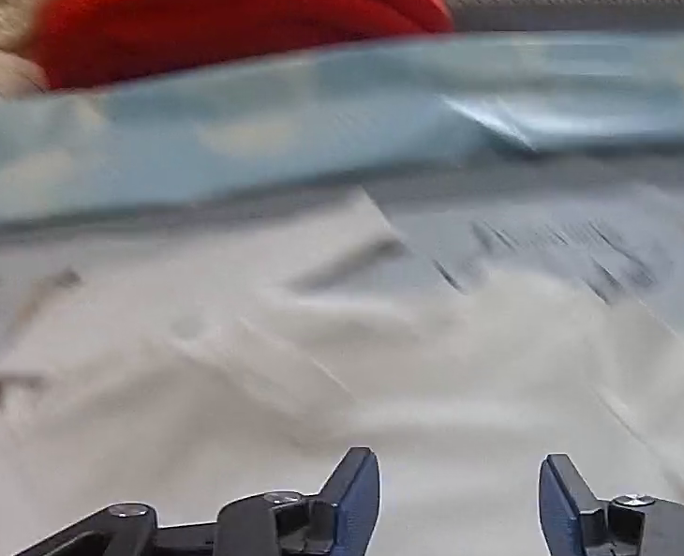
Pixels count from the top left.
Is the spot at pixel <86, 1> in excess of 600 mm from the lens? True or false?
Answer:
True
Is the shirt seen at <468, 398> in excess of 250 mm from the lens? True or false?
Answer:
True
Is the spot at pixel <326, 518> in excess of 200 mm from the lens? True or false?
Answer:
False
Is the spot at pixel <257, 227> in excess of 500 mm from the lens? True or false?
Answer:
True
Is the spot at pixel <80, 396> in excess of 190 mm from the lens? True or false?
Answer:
True
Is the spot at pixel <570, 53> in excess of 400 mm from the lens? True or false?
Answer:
True
